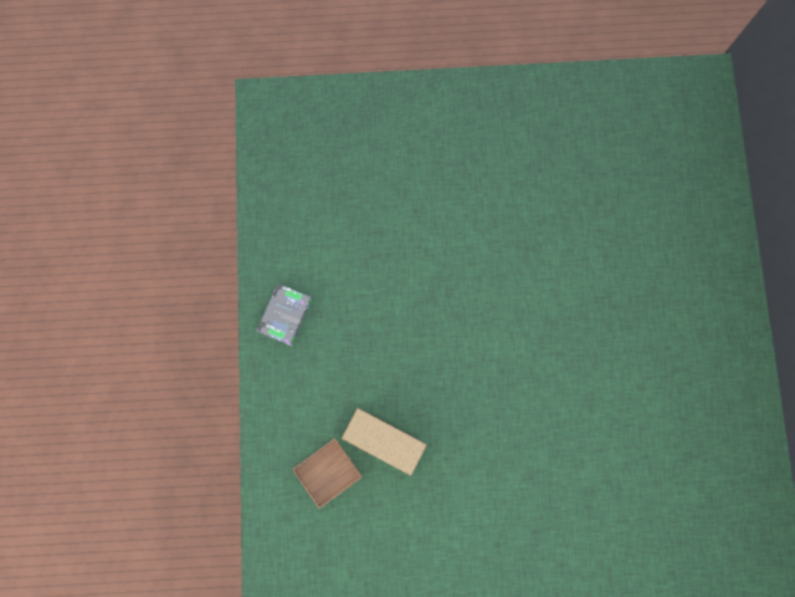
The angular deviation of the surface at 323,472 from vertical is 90 degrees.
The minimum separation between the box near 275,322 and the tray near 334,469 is 5.4 in.
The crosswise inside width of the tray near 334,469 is 2.3 in.
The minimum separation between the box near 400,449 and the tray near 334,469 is 0.4 in.
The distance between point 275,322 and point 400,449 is 9.4 in.
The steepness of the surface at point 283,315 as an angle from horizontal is 0 degrees.
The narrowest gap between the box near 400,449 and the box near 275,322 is 5.0 in.
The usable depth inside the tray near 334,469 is 0.4 in.
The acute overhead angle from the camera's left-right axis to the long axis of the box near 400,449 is 28 degrees.
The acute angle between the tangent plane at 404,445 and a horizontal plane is 0 degrees.
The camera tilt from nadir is 11 degrees.
